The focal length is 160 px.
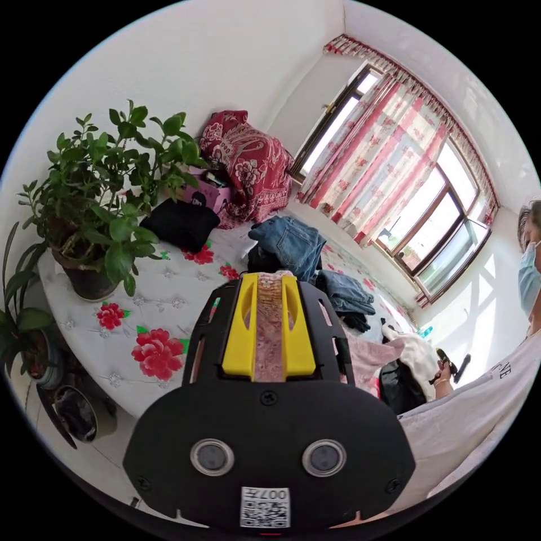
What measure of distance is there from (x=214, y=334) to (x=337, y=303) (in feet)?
2.364

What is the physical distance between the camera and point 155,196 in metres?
0.281

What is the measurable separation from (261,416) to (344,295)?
2.527ft

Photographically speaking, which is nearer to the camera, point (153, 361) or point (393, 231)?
point (153, 361)

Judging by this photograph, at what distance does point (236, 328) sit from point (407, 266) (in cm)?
286.3

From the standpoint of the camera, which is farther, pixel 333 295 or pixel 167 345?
pixel 333 295

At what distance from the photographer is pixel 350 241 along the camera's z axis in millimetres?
1784

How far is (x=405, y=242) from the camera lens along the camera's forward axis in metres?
1.780

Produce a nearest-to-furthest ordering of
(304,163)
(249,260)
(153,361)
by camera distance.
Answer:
(153,361)
(249,260)
(304,163)

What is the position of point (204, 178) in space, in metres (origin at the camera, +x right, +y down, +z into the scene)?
(-0.354, -0.507, 0.701)

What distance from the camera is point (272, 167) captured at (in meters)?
0.927

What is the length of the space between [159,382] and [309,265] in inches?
24.04

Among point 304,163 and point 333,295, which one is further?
point 304,163

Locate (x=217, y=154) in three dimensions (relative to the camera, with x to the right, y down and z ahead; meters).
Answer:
(-0.309, -0.678, 0.709)

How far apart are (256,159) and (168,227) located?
58.4 centimetres

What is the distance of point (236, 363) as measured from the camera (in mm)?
62

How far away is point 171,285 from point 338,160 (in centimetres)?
179.3

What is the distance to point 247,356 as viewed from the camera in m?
0.065

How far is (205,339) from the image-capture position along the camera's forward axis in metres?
0.070

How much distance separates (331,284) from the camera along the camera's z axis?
2.520 ft

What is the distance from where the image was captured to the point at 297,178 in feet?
5.431

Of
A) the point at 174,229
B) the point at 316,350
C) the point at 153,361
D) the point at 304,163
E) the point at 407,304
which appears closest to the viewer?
the point at 316,350

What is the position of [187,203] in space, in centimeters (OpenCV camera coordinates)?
(-41.8, -35.4, 67.2)
